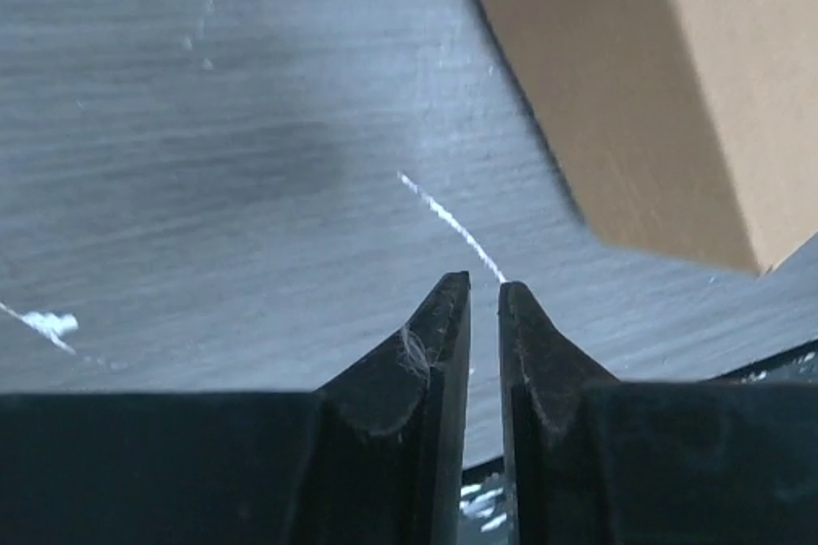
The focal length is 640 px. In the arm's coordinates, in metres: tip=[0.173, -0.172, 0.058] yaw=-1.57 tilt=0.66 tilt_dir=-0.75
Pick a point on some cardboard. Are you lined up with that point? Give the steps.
Cardboard: pixel (737, 10)
Going straight down, the gripper lands at: (400, 204)
Gap right in the image ≈ 0.052 m
Gap up in the image ≈ 0.061 m
Image right, in the arm's axes = (cos(yaw), sin(yaw)) = (cos(-1.57), sin(-1.57)) = (0.001, -1.000)
Image up, in the arm's axes = (-sin(yaw), cos(yaw)) = (1.000, 0.001)
Move = gap right × image right + gap up × image up = 0.052 × (0.001, -1.000) + 0.061 × (1.000, 0.001) = (0.061, -0.052) m
Target = tip + move = (0.173, -0.172) + (0.061, -0.052) = (0.234, -0.224) m
Distance to move = √(0.061² + (-0.052)²) = 0.080 m
Lined up (within 0.02 m)? 0.080 ≥ 0.02, so no
